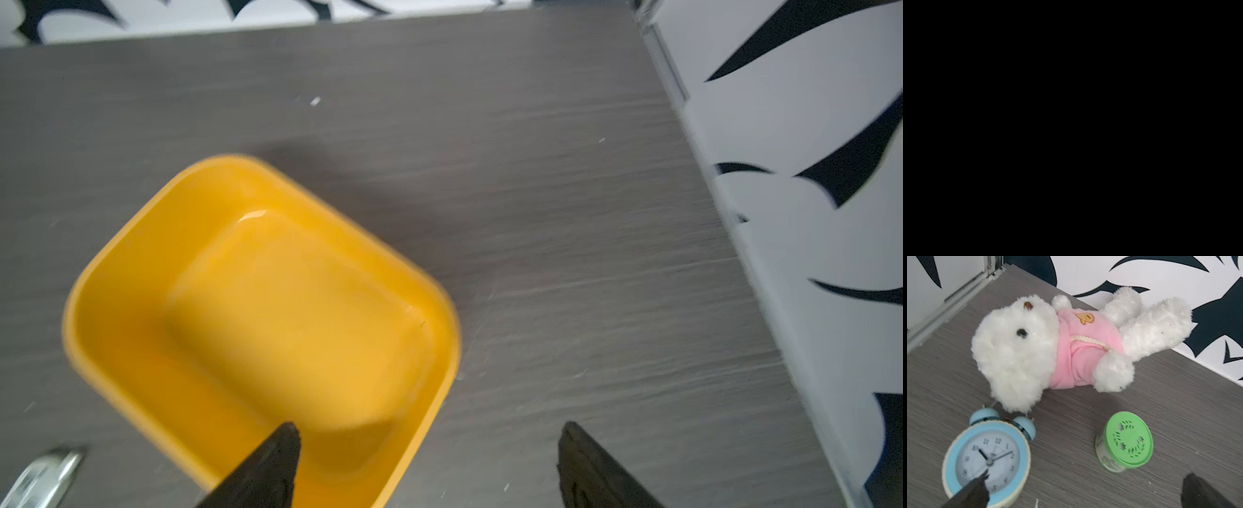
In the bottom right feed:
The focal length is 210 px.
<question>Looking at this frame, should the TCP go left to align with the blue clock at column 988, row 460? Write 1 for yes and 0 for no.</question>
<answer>1</answer>
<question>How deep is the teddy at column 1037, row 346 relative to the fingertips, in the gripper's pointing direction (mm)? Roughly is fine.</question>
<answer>175 mm</answer>
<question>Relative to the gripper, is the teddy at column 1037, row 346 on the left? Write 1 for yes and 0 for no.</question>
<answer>1</answer>
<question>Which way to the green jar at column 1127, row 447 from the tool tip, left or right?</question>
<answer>Right</answer>
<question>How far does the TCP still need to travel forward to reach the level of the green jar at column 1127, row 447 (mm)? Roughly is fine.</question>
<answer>138 mm</answer>
